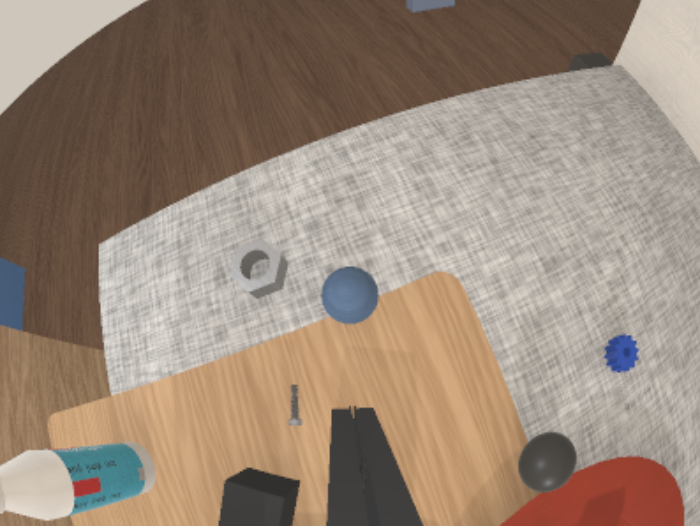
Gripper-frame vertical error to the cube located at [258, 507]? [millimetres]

Down: 105 mm

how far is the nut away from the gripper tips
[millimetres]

Roughly 185 mm

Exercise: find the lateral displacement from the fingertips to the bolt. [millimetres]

Left: 29 mm

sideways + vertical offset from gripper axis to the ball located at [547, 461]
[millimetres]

Right: 131 mm / down: 70 mm

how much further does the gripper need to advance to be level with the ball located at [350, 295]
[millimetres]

Roughly 110 mm

